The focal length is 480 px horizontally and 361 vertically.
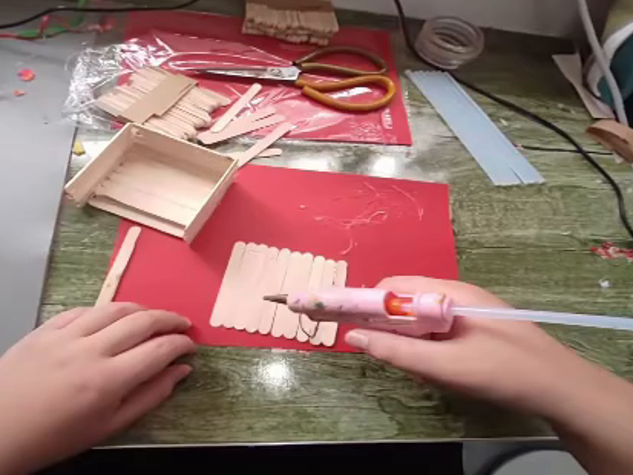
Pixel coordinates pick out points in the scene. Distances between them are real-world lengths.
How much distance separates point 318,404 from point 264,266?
0.466 ft

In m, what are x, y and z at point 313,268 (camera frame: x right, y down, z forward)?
(-0.004, 0.033, 0.415)

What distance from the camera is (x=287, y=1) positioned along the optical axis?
493 millimetres

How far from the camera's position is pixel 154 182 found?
398 mm

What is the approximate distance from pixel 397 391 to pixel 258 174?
265 mm

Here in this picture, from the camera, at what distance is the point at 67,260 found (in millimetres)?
373

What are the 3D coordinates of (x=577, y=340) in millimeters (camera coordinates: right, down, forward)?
(228, 117, 457)

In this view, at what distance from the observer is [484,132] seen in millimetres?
526

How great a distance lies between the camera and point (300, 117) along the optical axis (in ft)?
1.55

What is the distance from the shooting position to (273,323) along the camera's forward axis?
390 millimetres

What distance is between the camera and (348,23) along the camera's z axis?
54.8 cm

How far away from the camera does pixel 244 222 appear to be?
416mm

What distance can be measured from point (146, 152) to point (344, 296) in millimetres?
244

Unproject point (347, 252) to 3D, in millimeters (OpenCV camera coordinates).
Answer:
(26, 16, 428)

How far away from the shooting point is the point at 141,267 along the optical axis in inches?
15.03

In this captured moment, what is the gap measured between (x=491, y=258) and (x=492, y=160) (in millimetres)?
142
